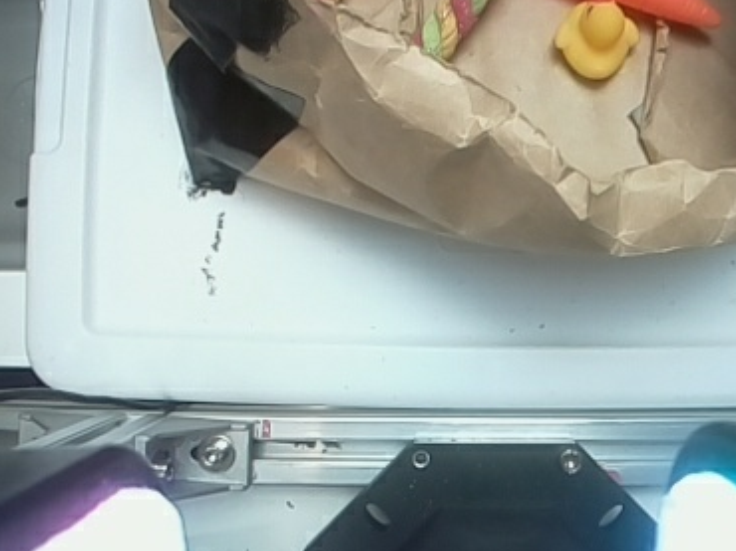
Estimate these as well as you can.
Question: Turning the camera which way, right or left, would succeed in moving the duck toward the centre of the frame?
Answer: right

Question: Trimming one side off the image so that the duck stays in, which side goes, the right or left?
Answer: left

